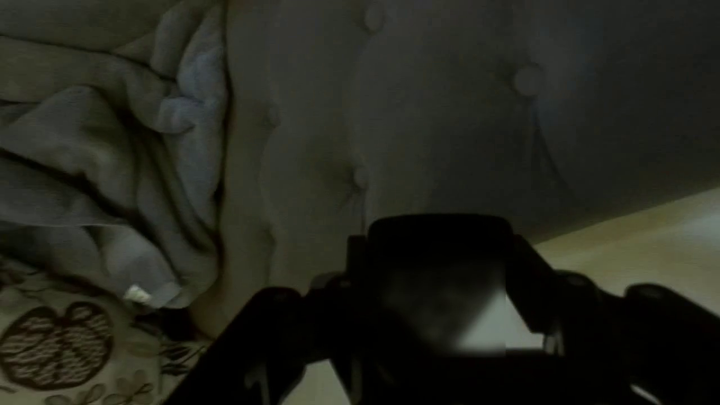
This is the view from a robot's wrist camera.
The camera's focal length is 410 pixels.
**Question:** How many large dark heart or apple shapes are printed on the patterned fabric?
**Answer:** One

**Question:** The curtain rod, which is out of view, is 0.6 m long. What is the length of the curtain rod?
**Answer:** The curtain rod is 0.6 m long.

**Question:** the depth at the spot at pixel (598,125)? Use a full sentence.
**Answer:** The estimated depth of the spot at pixel (598,125) from the camera is 22.7 cm.

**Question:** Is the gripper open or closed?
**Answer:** It's too dark to tell

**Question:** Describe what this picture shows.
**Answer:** A dim view shows a black gripper in front of a buttoned, padded grey surface, with a crumpled grey blanket and a piece of patterned fabric on the left.

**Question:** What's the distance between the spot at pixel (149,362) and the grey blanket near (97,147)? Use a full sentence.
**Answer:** The vector from the spot at pixel (149,362) to the grey blanket near (97,147) has a length of 30.0 cm.

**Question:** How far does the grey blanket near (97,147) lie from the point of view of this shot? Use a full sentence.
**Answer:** The camera's distance to the grey blanket near (97,147) comes out to 46.0 cm.

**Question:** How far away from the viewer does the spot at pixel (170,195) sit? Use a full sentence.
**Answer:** The spot at pixel (170,195) appears at a camera distance of 51.2 cm.

